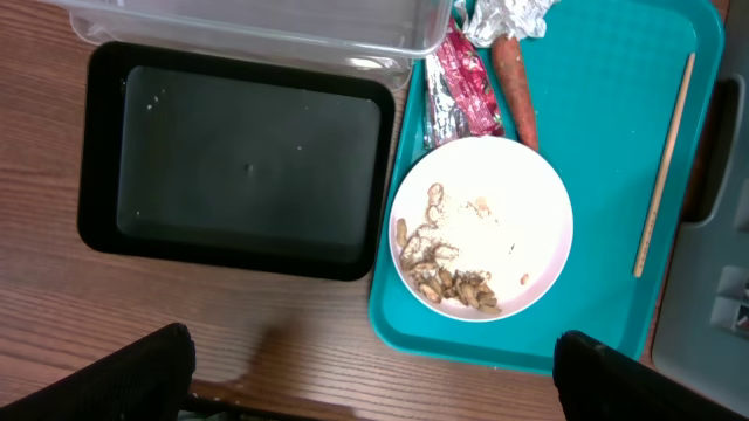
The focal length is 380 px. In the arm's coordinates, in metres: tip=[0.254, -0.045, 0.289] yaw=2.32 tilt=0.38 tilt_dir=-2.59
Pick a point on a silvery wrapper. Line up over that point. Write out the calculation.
Silvery wrapper: at (510, 18)
Spot straight below the gripper: (351, 220)
Gap right in the picture: about 0.145 m
Gap up in the picture: about 0.193 m
Picture right, in the arm's axes = (cos(yaw), sin(yaw)) = (cos(2.32), sin(2.32)) = (-0.681, 0.732)
Picture up, in the arm's axes = (-sin(yaw), cos(yaw)) = (-0.732, -0.681)
Move = gap right * picture right + gap up * picture up = 0.145 * (-0.681, 0.732) + 0.193 * (-0.732, -0.681) = (-0.240, -0.025) m
Target = tip + move = (0.254, -0.045) + (-0.240, -0.025) = (0.014, -0.070) m
Length of the move = sqrt((-0.240)^2 + (-0.025)^2) = 0.241 m
Already lined up (within 0.02 m)? 0.241 >= 0.02, so no
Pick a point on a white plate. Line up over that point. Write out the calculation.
White plate: at (487, 167)
Spot straight below the gripper: (351, 220)
Gap right in the picture: about 0.136 m
Gap up in the picture: about 0.055 m
Picture right, in the arm's axes = (cos(yaw), sin(yaw)) = (cos(2.32), sin(2.32)) = (-0.681, 0.732)
Picture up, in the arm's axes = (-sin(yaw), cos(yaw)) = (-0.732, -0.681)
Move = gap right * picture right + gap up * picture up = 0.136 * (-0.681, 0.732) + 0.055 * (-0.732, -0.681) = (-0.133, 0.062) m
Target = tip + move = (0.254, -0.045) + (-0.133, 0.062) = (0.121, 0.017) m
Length of the move = sqrt((-0.133)^2 + 0.062^2) = 0.147 m
Already lined up (within 0.02 m)? 0.147 >= 0.02, so no
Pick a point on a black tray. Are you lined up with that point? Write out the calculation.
Black tray: at (238, 146)
Spot straight below the gripper: (351, 220)
Gap right in the picture: about -0.112 m
Gap up in the picture: about 0.072 m
Picture right, in the arm's axes = (cos(yaw), sin(yaw)) = (cos(2.32), sin(2.32)) = (-0.681, 0.732)
Picture up, in the arm's axes = (-sin(yaw), cos(yaw)) = (-0.732, -0.681)
Move = gap right * picture right + gap up * picture up = -0.112 * (-0.681, 0.732) + 0.072 * (-0.732, -0.681) = (0.024, -0.131) m
Target = tip + move = (0.254, -0.045) + (0.024, -0.131) = (0.278, -0.176) m
Length of the move = sqrt(0.024^2 + (-0.131)^2) = 0.133 m
Lined up (within 0.02 m)? 0.133 >= 0.02, so no
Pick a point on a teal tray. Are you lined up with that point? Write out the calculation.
Teal tray: at (606, 62)
Spot straight below the gripper: (351, 220)
Gap right in the picture: about 0.262 m
Gap up in the picture: about 0.166 m
Picture right, in the arm's axes = (cos(yaw), sin(yaw)) = (cos(2.32), sin(2.32)) = (-0.681, 0.732)
Picture up, in the arm's axes = (-sin(yaw), cos(yaw)) = (-0.732, -0.681)
Move = gap right * picture right + gap up * picture up = 0.262 * (-0.681, 0.732) + 0.166 * (-0.732, -0.681) = (-0.300, 0.079) m
Target = tip + move = (0.254, -0.045) + (-0.300, 0.079) = (-0.046, 0.034) m
Length of the move = sqrt((-0.300)^2 + 0.079^2) = 0.310 m
Lined up (within 0.02 m)? 0.310 >= 0.02, so no
